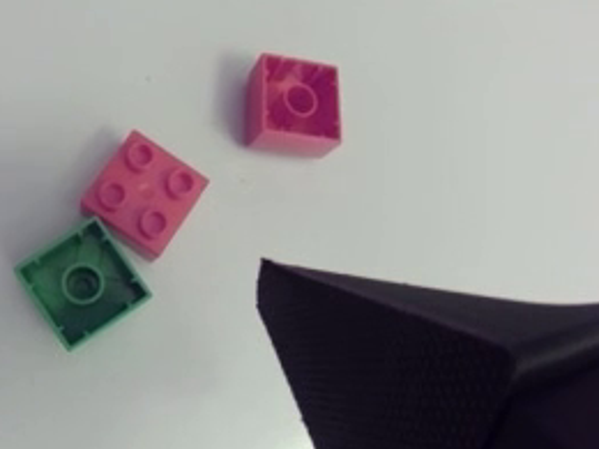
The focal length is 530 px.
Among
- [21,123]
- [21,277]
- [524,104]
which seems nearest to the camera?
[21,277]

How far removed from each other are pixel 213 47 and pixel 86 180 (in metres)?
0.077

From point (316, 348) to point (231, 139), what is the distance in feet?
0.419

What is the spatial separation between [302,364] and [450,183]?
0.166 m

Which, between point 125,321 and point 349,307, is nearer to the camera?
point 349,307

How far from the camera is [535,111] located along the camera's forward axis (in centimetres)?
27.5

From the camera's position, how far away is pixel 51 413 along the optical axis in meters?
0.159

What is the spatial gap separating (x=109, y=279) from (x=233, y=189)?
0.060 metres

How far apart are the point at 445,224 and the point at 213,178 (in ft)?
0.357

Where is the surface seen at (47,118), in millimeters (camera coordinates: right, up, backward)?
(-92, 39, -175)

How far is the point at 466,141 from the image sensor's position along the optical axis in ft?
0.813

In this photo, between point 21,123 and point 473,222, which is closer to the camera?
point 21,123

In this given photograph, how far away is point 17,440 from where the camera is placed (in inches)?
6.02

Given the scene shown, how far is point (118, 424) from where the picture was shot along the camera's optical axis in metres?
0.168

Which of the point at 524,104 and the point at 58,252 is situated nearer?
the point at 58,252

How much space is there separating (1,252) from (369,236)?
0.469ft

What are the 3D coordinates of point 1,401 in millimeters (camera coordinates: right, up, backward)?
(-96, -66, -153)

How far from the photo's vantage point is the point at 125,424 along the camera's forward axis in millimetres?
169

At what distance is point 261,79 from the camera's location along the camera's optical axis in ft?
0.608

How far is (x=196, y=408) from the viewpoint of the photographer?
0.589 feet

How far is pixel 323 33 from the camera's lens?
228 millimetres

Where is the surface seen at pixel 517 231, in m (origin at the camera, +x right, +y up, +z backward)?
(0.113, -0.007, -0.252)

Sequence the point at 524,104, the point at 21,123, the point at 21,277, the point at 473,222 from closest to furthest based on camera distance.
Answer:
the point at 21,277
the point at 21,123
the point at 473,222
the point at 524,104
